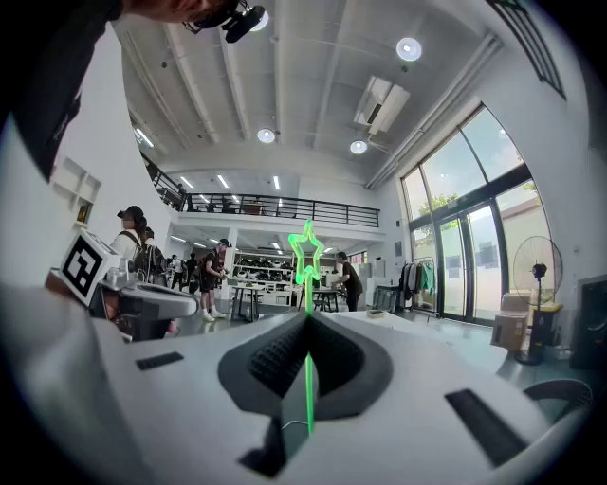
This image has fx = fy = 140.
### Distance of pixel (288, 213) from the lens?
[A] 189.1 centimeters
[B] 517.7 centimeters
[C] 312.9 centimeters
B

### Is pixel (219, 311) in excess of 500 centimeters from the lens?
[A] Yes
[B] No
B

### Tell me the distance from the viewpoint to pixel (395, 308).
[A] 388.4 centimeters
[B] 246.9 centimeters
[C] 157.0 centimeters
A

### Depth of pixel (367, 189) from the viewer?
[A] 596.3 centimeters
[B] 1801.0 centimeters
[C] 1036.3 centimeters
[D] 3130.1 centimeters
A

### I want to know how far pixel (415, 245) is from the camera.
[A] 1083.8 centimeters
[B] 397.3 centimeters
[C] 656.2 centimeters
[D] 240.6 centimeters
B

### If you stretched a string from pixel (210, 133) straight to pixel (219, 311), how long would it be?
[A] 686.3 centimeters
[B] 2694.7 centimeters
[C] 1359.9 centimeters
A

